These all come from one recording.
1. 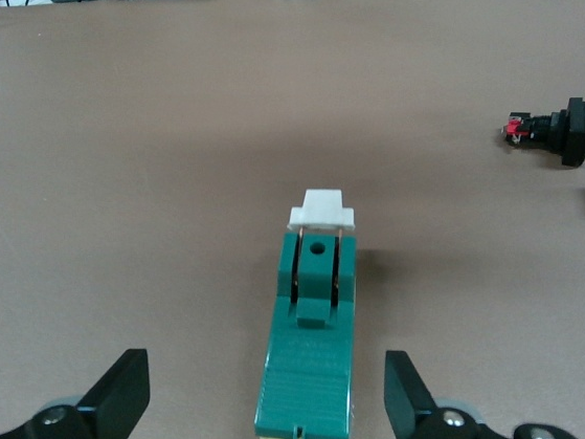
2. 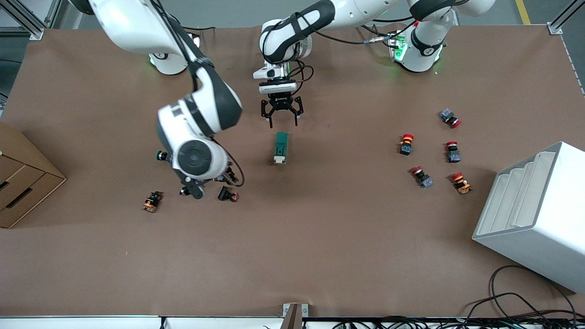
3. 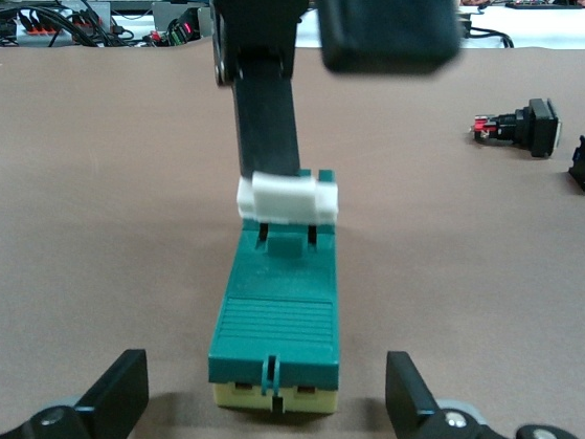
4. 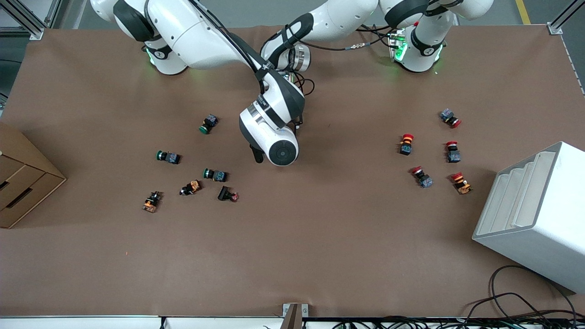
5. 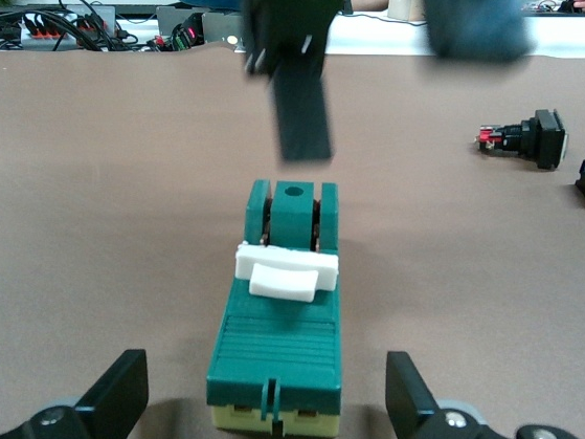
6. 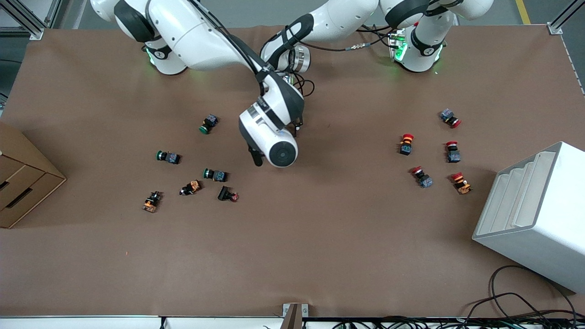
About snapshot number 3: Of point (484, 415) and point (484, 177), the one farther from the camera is point (484, 177).
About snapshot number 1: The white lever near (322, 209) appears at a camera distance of 24 centimeters.
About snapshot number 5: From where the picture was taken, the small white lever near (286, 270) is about 16 centimeters away.
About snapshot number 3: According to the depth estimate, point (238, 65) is 18 centimeters from the camera.
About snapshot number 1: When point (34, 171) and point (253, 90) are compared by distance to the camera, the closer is point (34, 171).
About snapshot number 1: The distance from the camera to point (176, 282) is 27 centimeters.
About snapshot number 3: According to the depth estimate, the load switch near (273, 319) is 14 centimeters from the camera.
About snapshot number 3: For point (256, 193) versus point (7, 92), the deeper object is point (7, 92).
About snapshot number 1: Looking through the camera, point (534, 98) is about 39 centimeters away.
